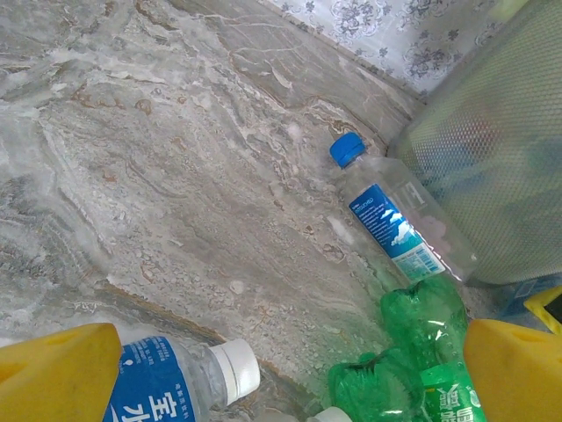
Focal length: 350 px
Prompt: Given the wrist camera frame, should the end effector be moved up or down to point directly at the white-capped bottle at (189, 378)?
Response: down

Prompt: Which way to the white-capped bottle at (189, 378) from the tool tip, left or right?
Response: left

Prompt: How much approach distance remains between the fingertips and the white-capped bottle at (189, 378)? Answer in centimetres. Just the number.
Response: 4.1

